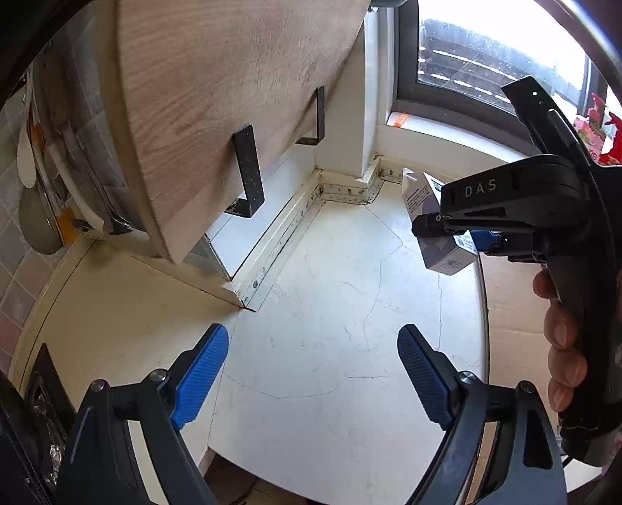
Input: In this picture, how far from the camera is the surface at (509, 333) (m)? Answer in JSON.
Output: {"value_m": 0.227}
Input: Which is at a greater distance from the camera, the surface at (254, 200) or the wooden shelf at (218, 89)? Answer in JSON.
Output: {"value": "surface at (254, 200)"}
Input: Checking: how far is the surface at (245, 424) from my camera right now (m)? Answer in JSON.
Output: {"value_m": 0.206}
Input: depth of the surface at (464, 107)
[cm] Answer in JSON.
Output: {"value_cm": 37.9}
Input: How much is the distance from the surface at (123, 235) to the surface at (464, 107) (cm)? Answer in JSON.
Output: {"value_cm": 69.9}
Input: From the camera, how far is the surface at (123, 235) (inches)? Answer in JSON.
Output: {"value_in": 9.5}
